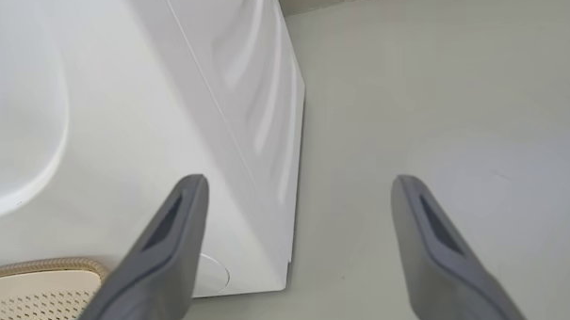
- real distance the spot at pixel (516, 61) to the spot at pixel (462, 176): 255 mm
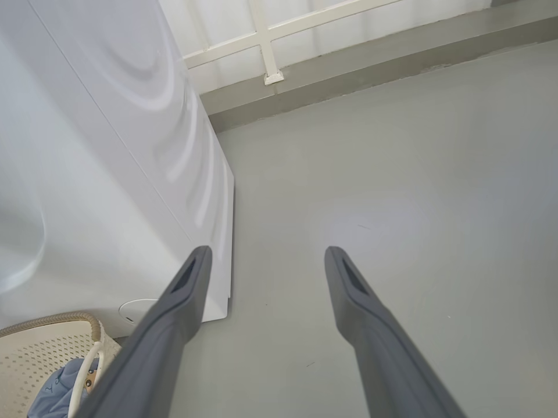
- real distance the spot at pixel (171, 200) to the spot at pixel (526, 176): 612 mm
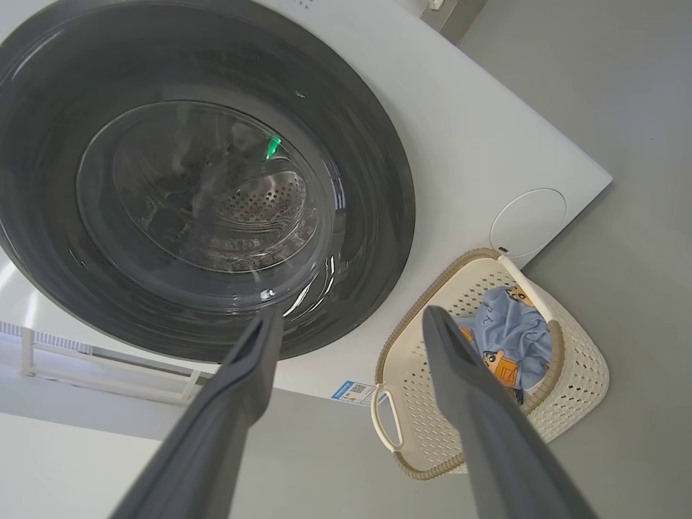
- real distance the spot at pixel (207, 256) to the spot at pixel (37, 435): 1196 mm
